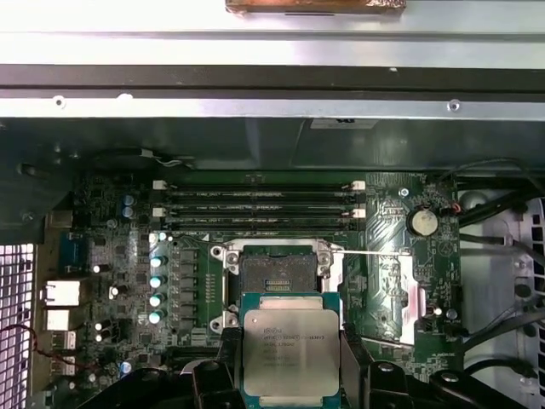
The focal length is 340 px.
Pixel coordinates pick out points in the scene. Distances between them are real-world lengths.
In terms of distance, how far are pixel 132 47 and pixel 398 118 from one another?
0.261 metres

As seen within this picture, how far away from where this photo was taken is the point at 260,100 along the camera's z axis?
117mm

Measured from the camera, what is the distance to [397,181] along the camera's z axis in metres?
0.267

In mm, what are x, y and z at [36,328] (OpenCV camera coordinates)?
(-156, 80, 222)

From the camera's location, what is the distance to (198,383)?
0.329 ft

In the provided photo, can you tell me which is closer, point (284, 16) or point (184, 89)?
point (184, 89)

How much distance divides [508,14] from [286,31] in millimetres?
197

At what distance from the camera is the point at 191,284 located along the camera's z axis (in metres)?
0.251

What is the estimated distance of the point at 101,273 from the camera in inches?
10.15

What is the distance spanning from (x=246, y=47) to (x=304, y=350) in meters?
0.251

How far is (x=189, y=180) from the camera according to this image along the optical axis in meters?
0.264

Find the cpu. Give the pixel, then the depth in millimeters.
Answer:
(291, 351), 148 millimeters

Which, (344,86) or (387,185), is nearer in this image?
(344,86)

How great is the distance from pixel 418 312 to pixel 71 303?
22.9 cm

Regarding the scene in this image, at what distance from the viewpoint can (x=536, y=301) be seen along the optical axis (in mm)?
268

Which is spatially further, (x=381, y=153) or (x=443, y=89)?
(x=381, y=153)

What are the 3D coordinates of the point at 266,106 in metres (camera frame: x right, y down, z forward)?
(-0.001, -0.035, 0.117)

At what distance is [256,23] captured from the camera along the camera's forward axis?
0.964 ft

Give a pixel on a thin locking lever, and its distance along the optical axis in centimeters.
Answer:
(363, 252), 26.1 centimeters
